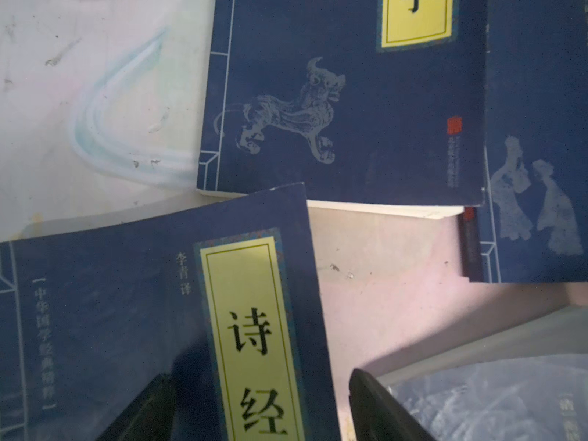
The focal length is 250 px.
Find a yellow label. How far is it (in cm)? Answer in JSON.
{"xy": [241, 274], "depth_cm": 8.8}
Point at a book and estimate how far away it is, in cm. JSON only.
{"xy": [344, 104], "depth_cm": 11.7}
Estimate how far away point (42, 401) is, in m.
0.093
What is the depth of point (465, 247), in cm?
13.3
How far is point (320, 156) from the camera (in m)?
0.117
